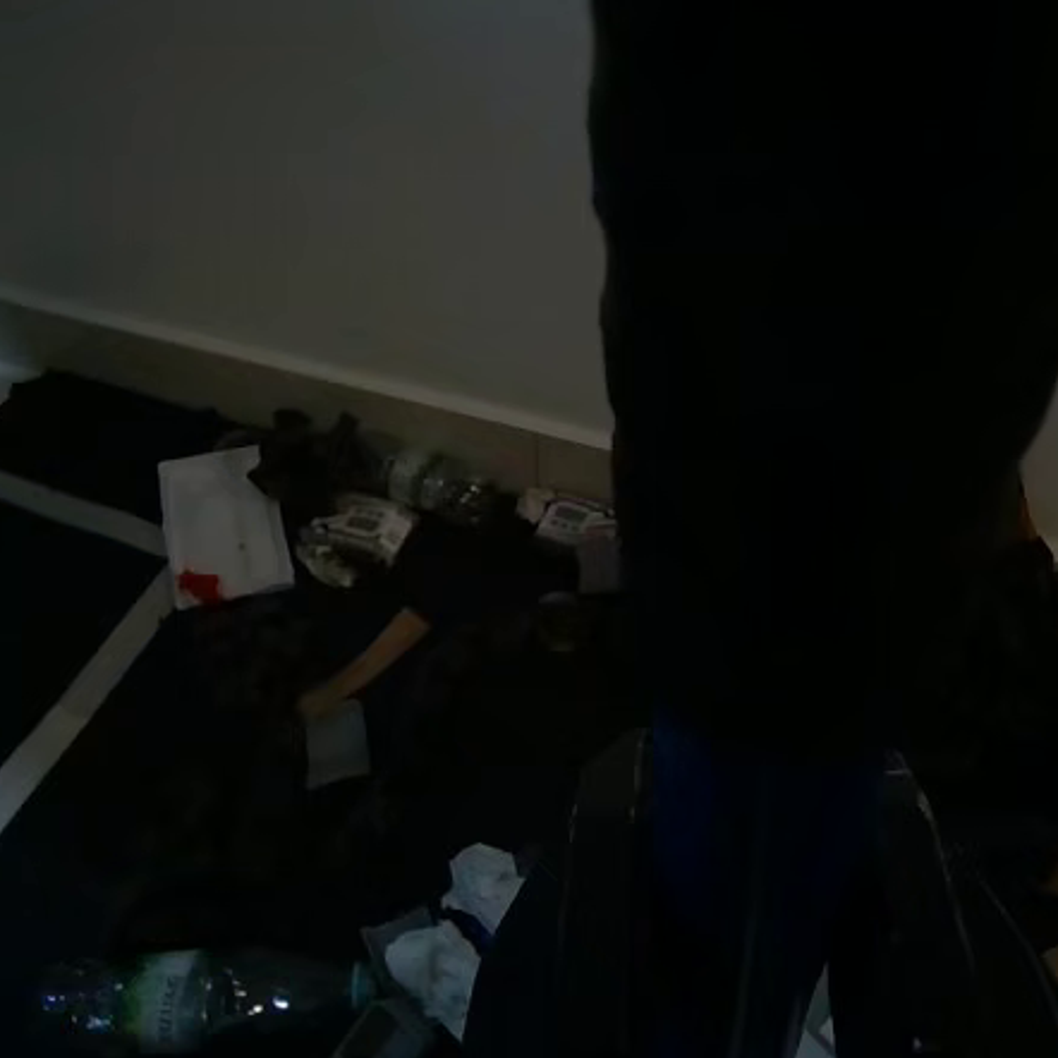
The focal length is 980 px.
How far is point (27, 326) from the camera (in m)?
0.98
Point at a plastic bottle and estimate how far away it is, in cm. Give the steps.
Pixel: (159, 1004)
Edges: (42, 1013), (373, 985)
Size in pixels = √((373 − 42)² + (1013 − 985)²) = 332 px
Physical size ≈ 20.2 cm
Depth = focal length × physical size ÷ size in pixels = 980 × 20.2 ÷ 332 = 59.6 cm
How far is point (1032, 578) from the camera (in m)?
0.76
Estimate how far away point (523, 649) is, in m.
0.82
